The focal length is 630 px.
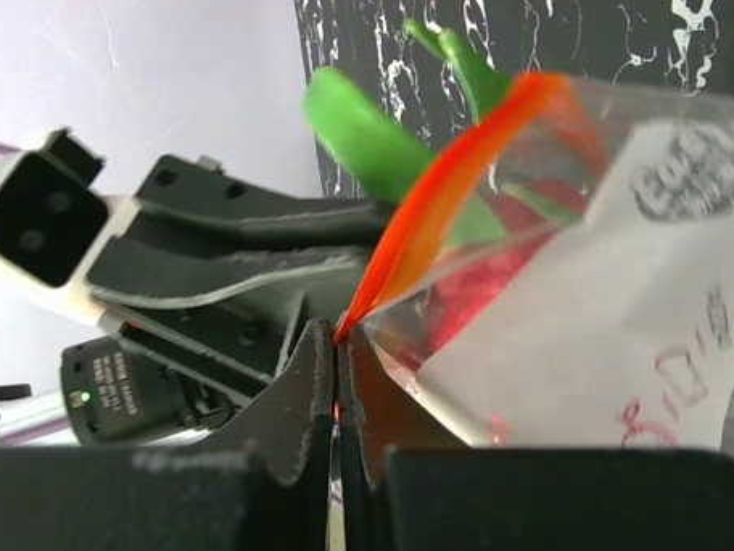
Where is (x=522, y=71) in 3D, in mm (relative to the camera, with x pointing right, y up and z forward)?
(95, 124, 382)

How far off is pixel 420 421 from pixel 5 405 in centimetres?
40.1

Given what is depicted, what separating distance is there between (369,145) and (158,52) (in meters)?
0.627

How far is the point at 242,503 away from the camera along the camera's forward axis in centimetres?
4.2

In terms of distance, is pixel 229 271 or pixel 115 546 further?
pixel 229 271

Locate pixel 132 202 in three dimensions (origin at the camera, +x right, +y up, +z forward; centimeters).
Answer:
(-9.0, 2.8, 23.7)

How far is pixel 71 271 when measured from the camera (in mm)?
234

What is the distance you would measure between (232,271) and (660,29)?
0.228 metres

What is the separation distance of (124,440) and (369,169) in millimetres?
187

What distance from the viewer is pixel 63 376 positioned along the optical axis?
0.282m

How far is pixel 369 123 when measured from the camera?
0.171m

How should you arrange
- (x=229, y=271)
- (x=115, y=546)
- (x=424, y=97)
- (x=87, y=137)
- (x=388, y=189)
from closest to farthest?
(x=115, y=546) < (x=388, y=189) < (x=229, y=271) < (x=424, y=97) < (x=87, y=137)

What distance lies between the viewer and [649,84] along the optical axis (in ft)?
0.983

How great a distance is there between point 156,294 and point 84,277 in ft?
0.110

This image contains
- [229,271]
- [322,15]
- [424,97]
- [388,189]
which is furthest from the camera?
[322,15]

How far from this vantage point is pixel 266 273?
18.0 cm

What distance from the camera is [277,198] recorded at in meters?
0.198

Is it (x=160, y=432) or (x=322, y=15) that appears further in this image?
(x=322, y=15)

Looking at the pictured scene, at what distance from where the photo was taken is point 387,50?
0.538 m

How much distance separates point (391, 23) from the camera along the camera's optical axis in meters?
0.516

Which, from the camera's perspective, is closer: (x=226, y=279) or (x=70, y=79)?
(x=226, y=279)

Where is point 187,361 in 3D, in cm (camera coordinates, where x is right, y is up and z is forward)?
(-6.5, -3.1, 22.9)

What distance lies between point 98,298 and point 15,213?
0.046 metres
